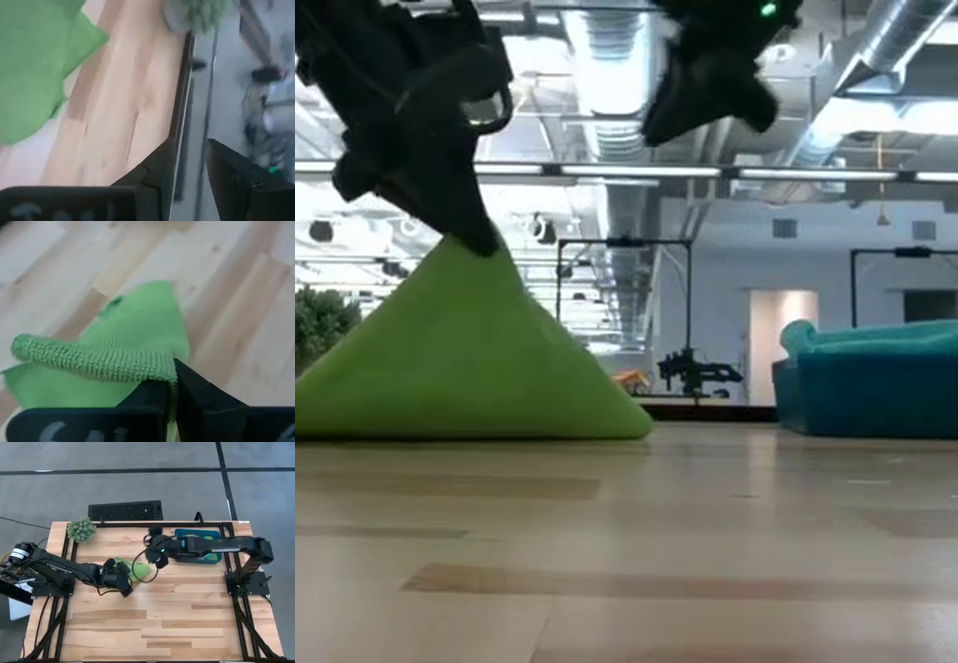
[INFO] TCP approach distance the towel at column 23, row 68 (m): 0.169
[INFO] the towel at column 23, row 68 left-right relation to gripper: left
[INFO] wrist image vertical delta from the gripper axis to the towel at column 23, row 68 (m; positive means up): +0.017
